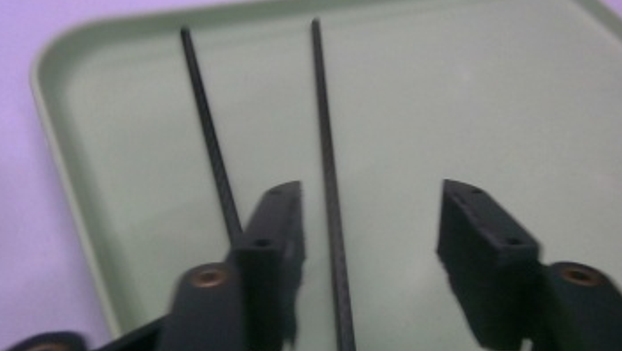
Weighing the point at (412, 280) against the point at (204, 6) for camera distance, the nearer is the point at (412, 280).
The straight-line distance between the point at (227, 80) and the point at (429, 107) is 10.3 cm.
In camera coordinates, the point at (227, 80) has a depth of 18.2 cm.
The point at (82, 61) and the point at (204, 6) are 6.1 cm apart.
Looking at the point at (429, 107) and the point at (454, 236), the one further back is the point at (429, 107).
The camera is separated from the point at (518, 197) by 18.1 cm.
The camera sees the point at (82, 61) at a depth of 17.1 cm.
